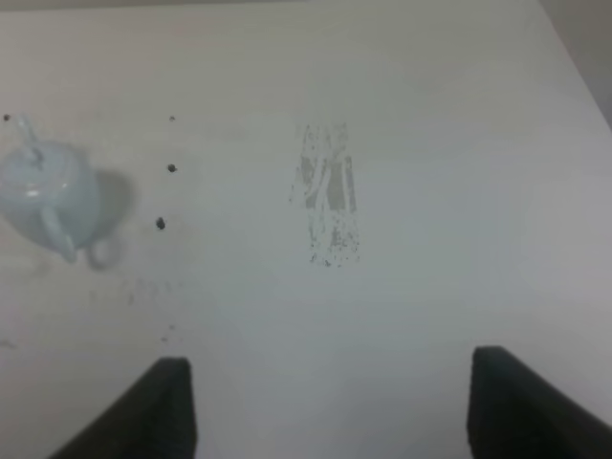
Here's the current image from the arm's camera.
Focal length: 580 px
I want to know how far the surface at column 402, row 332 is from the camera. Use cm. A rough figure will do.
41 centimetres
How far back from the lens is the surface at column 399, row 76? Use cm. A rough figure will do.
59 centimetres
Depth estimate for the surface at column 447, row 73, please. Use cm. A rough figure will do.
60 centimetres
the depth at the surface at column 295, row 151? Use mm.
526 millimetres
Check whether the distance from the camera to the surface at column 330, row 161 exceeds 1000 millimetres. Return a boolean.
False
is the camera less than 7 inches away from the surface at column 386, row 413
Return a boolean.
False
